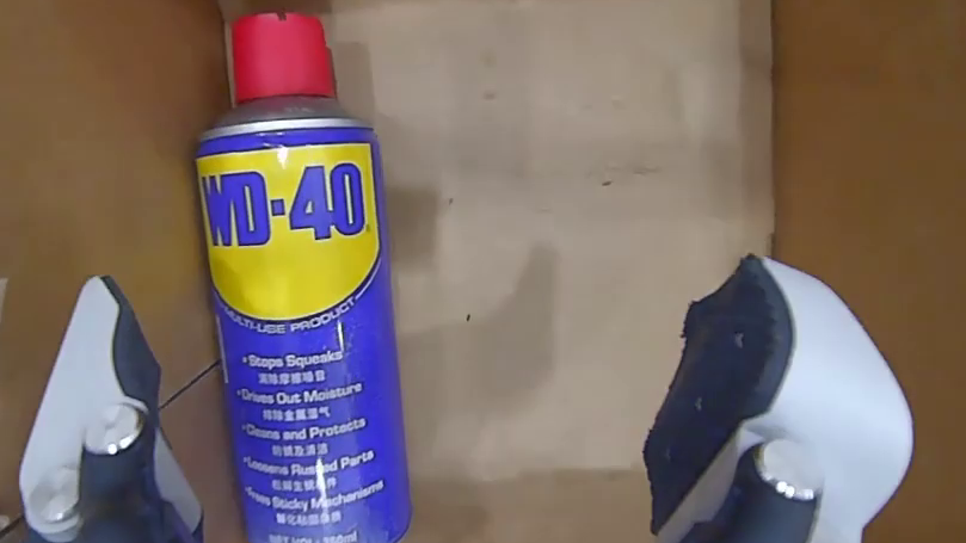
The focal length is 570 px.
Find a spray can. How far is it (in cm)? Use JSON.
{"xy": [293, 210], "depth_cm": 18.0}
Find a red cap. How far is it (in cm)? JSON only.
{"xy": [277, 49], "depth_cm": 18.9}
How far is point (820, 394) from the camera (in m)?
0.074
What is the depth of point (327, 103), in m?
0.190
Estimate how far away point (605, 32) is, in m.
0.224
